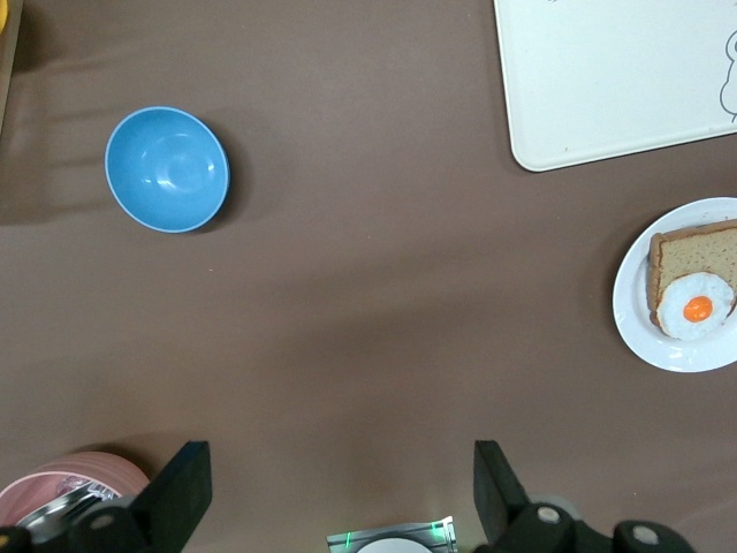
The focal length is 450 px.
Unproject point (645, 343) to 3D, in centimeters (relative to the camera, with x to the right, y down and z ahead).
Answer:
(35.5, 8.1, 57.4)

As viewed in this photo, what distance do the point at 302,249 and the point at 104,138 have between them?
0.267 meters

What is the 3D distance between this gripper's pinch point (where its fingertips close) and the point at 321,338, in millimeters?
428

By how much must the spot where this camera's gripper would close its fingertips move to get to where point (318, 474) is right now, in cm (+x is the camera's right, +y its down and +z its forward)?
(-6.7, 21.6, 47.9)

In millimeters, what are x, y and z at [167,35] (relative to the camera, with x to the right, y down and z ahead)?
(-230, -277, 497)

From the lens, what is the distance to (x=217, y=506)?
659mm

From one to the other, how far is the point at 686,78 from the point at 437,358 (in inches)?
17.37

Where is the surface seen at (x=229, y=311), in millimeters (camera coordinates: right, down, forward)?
(-185, 39, 580)

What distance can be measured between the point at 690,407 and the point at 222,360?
25.43 inches

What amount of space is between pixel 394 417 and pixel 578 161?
0.405m

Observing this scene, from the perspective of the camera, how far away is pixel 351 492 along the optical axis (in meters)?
0.650

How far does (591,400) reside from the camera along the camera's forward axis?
611mm

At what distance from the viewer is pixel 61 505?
58.1 centimetres

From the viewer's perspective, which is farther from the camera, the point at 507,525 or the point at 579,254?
the point at 579,254

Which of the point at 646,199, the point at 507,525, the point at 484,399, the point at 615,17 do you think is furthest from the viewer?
the point at 484,399

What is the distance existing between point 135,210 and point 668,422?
747 mm

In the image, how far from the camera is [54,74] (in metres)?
0.508

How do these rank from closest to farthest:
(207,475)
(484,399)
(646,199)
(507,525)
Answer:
(507,525)
(207,475)
(646,199)
(484,399)

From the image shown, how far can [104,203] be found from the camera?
0.545 m

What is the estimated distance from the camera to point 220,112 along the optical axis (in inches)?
20.37

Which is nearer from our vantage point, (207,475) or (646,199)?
(207,475)

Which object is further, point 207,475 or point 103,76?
point 103,76

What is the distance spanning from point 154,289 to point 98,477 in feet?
0.788

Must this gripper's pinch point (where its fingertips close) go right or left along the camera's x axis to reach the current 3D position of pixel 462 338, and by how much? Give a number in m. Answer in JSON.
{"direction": "right", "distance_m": 0.129}

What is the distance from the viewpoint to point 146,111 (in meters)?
0.469

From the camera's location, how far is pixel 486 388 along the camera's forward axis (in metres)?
0.606

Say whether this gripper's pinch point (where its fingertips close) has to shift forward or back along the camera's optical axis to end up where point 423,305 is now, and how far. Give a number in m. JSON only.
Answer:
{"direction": "forward", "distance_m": 0.413}
